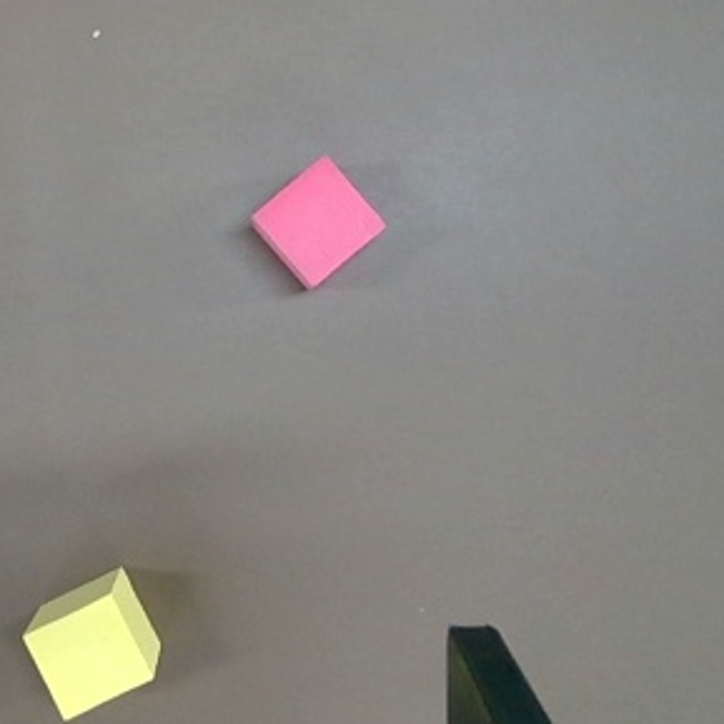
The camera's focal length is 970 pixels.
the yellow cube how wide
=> 73 millimetres
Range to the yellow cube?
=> 597 millimetres
